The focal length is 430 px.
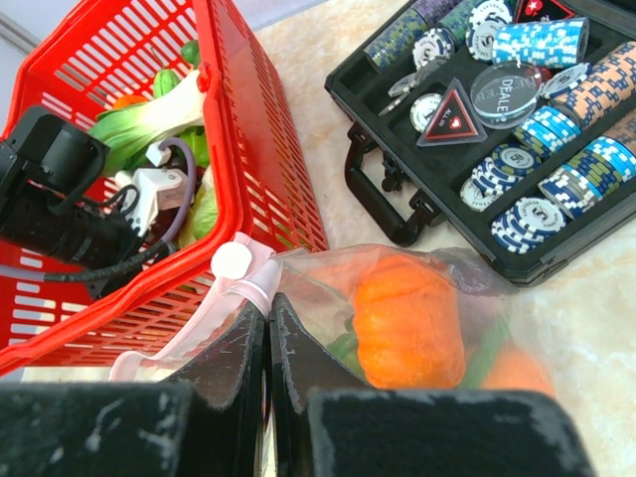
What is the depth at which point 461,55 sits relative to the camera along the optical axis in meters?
0.45

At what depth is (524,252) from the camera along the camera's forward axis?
360 millimetres

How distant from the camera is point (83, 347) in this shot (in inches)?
13.47

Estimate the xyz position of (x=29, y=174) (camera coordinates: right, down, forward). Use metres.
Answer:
(-0.238, -0.053, 0.332)

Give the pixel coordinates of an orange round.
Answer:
[514, 370]

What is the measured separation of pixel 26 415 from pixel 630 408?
41.0 cm

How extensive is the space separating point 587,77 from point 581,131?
4.4 cm

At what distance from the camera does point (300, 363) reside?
8.7cm

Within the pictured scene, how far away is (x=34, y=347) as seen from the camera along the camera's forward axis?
31.4cm

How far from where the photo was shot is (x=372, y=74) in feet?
1.73

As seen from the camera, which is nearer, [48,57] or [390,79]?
[390,79]

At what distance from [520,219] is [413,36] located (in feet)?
0.81

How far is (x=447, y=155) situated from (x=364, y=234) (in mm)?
121

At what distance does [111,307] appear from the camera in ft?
0.94

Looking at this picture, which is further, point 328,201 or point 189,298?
point 328,201

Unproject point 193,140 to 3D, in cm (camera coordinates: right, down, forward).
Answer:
(-14.7, -11.4, 49.2)

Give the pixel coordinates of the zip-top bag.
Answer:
(322,287)

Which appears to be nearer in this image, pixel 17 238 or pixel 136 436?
pixel 136 436

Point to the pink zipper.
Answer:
(196, 321)

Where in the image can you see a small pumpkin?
(408,319)

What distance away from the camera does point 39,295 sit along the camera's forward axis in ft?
1.41
